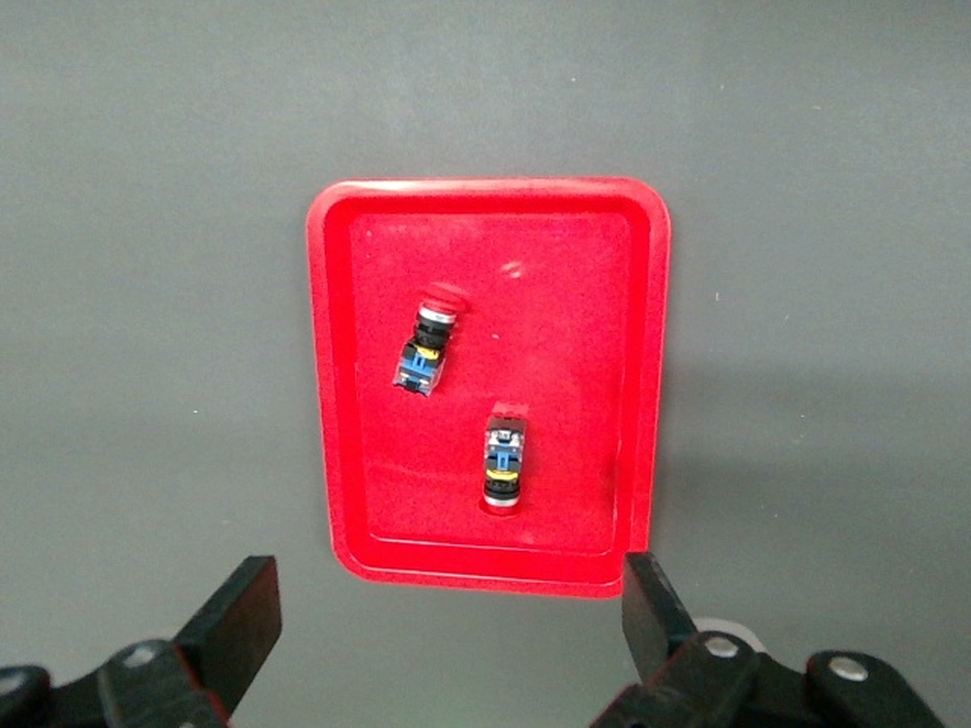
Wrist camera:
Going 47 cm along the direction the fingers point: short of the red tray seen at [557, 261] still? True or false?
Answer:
false
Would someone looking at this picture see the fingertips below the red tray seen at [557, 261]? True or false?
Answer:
True.
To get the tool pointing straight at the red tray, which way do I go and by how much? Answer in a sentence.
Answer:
You'd go 6.1 cm to the right and 11.9 cm up.
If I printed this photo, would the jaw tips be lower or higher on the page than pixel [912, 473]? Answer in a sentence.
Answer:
The jaw tips are lower in the photo.
